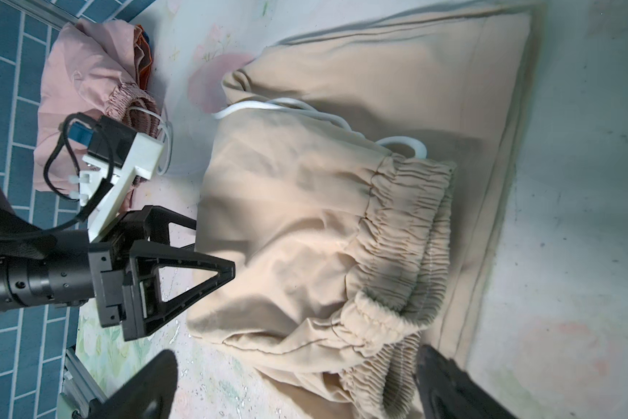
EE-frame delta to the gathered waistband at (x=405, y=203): 72 mm to the right, then 27 mm up, then 76 mm forward
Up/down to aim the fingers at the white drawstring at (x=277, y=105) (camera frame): Up
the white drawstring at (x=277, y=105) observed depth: 215 mm
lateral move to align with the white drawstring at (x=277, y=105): 10 mm to the left
